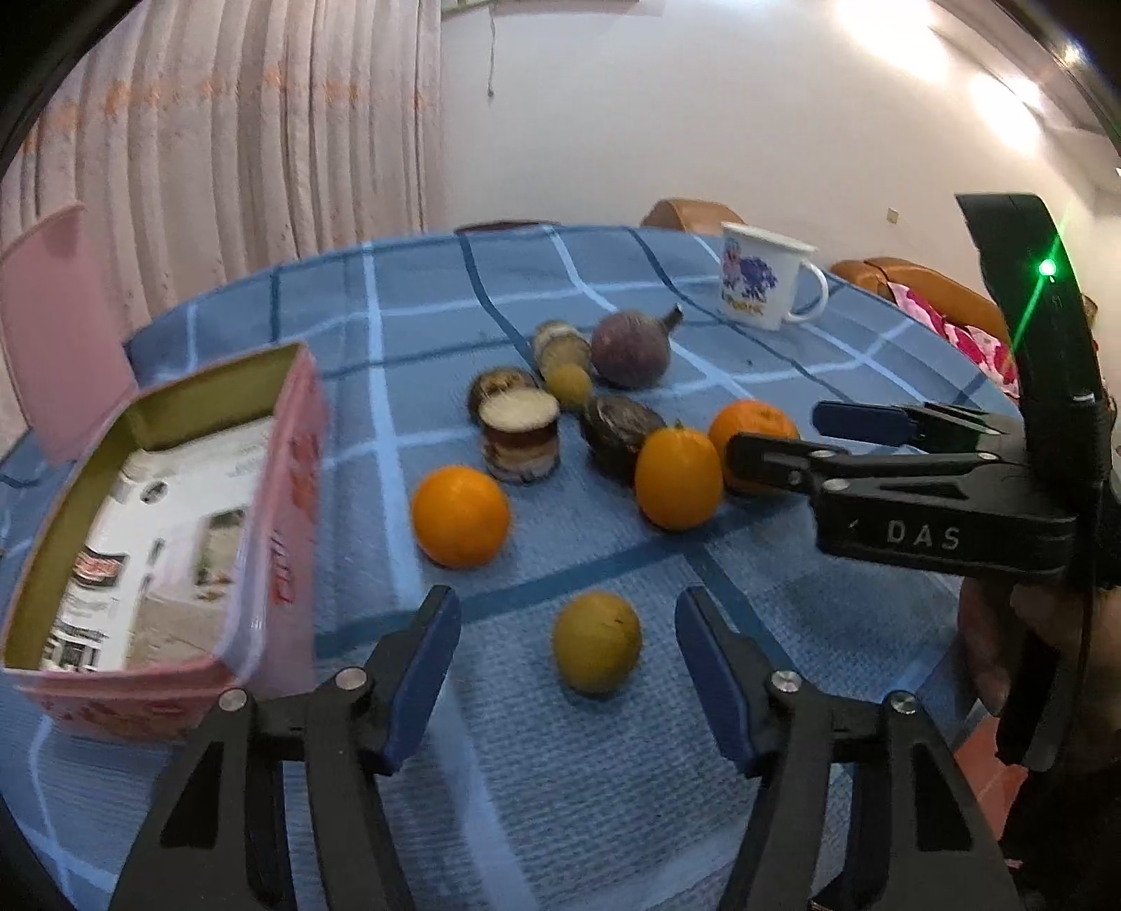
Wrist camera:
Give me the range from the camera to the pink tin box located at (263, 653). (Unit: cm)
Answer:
Relative to the camera, the pink tin box located at (263, 653) sits at a depth of 8.2 cm.
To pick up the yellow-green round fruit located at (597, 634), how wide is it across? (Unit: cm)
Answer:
The physical width of the yellow-green round fruit located at (597, 634) comes out to 2.4 cm.
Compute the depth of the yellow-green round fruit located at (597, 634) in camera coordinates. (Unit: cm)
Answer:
The distance between the lens and the yellow-green round fruit located at (597, 634) is 10.9 cm.
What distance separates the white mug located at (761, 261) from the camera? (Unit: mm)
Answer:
Measured from the camera, the white mug located at (761, 261) is 332 mm away.
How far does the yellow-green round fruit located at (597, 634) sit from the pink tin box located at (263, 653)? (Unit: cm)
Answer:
Taking depth into account, the pink tin box located at (263, 653) and the yellow-green round fruit located at (597, 634) are 8.8 cm apart.
